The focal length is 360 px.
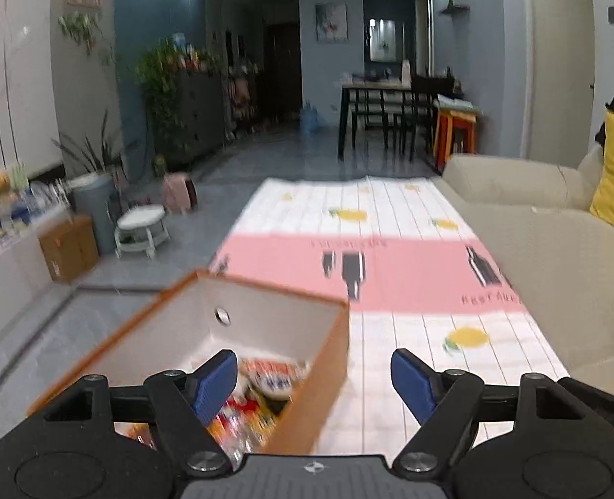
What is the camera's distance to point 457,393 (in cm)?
8.3

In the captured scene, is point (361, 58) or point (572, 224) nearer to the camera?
point (572, 224)

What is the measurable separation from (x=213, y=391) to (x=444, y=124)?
2995mm

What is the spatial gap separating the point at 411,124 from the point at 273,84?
9.426 feet

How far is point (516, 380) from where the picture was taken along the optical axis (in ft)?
1.294

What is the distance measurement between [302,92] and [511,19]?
3.372m

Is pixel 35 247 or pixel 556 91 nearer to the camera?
pixel 35 247

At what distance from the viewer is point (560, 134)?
218.9cm

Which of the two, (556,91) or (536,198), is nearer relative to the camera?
(536,198)

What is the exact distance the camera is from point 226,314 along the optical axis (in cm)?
46.5

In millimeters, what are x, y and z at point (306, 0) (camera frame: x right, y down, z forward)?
(-27, -3534, 4268)

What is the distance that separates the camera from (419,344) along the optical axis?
479 mm

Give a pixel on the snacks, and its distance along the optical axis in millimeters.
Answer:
(271,374), 378 millimeters

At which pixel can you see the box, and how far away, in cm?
(312, 382), 29.4 cm

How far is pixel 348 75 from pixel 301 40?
60.09 inches

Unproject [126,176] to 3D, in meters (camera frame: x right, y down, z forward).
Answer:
(-1.450, -0.603, 2.627)

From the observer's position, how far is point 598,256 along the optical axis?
26.73 inches

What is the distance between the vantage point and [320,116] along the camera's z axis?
4.914 m

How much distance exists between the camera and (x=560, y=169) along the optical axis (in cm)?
114.4
